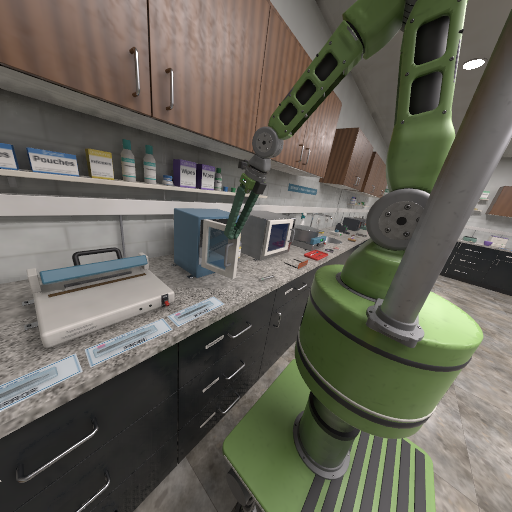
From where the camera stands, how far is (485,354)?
6.732 ft

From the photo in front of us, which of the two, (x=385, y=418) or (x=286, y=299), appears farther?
(x=286, y=299)

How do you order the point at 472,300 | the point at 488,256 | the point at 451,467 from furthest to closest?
the point at 488,256 → the point at 472,300 → the point at 451,467

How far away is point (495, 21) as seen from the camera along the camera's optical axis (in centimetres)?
132.1

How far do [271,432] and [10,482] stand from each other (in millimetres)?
660

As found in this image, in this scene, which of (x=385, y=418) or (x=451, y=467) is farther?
(x=451, y=467)

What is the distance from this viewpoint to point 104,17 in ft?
1.563

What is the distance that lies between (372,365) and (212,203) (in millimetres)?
1131

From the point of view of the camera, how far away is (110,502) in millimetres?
624

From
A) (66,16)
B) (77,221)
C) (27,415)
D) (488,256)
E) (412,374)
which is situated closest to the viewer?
(412,374)

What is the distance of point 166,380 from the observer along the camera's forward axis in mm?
635

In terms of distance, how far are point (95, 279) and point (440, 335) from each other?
3.222ft

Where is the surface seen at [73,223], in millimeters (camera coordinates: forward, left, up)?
(776, 749, 133)

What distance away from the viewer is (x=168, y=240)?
111.0cm

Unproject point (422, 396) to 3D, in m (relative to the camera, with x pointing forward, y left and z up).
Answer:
(0.354, -0.312, -0.263)

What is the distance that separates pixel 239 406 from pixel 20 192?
4.915 feet

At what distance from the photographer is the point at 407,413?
1.216 ft

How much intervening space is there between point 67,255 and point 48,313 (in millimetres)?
384

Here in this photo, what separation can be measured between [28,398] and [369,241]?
2.622 feet

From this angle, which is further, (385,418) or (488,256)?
(488,256)

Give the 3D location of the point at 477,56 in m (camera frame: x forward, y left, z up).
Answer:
(1.625, -1.905, 1.715)

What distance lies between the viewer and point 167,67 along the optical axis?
605 millimetres

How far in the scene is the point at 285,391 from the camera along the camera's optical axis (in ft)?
2.738
